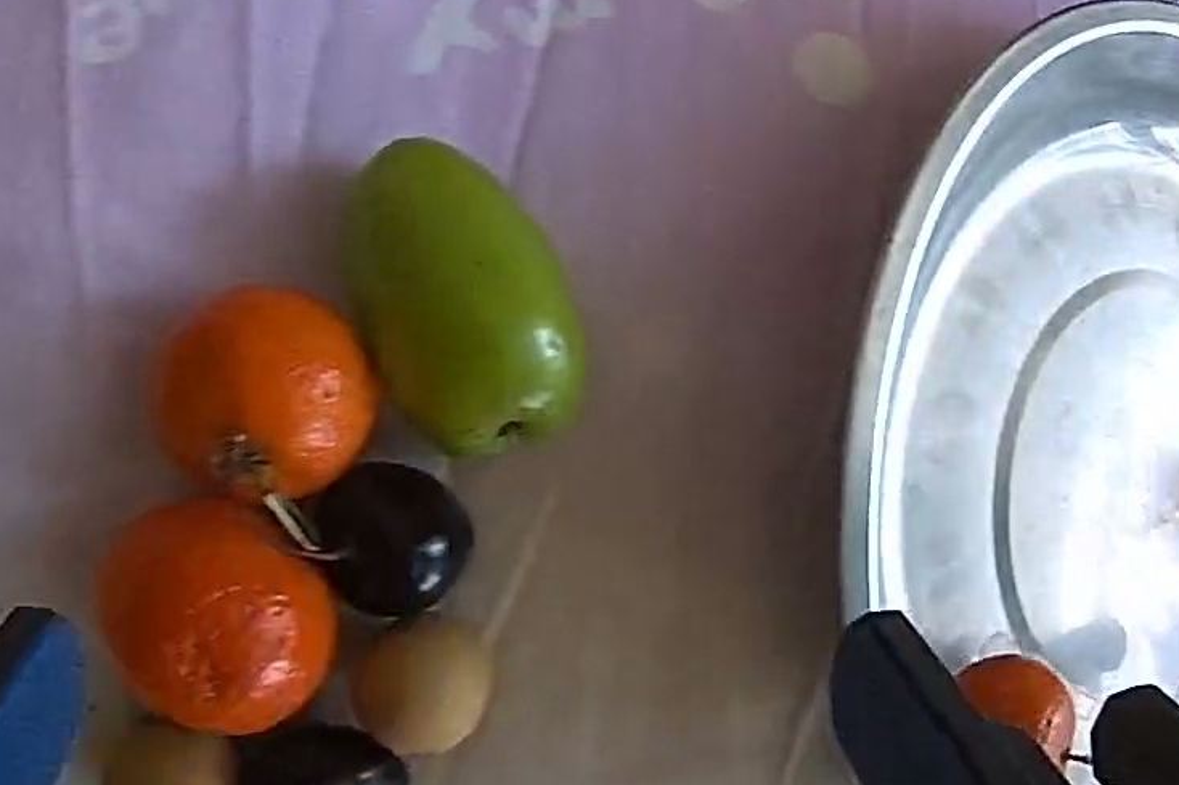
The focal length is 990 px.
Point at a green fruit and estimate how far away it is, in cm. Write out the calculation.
Pixel: (460, 294)
Edge pixels: (397, 142), (517, 442)
Apparent size = sqrt((517 - 397)^2 + (442 - 142)^2) = 323 px
Real size ≈ 5.6 cm
Distance = focal length * real size / apparent size = 990 * 5.6 / 323 = 17.2 cm
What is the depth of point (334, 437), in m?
0.16
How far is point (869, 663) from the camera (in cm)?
10.3
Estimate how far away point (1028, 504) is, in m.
0.20
